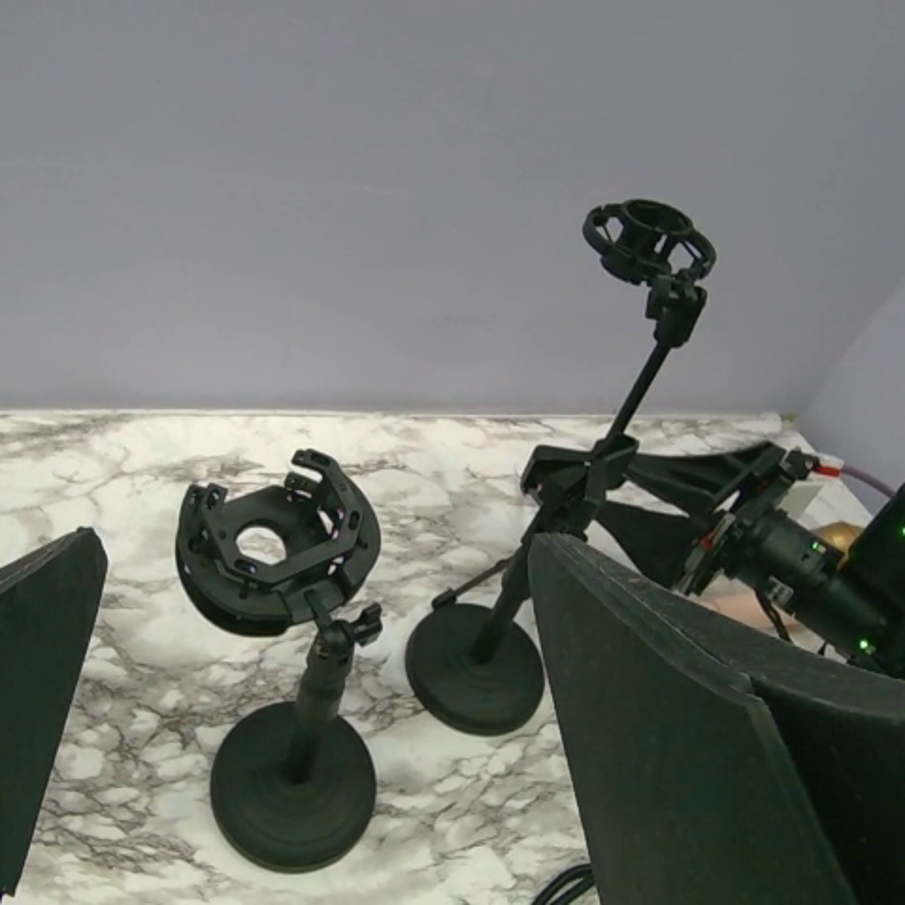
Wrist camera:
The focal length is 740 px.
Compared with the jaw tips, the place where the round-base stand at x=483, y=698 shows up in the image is lower.
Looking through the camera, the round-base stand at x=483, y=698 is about 54.8 cm away.
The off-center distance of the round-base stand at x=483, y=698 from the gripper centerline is 10.4 cm right.
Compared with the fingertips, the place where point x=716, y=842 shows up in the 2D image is lower.
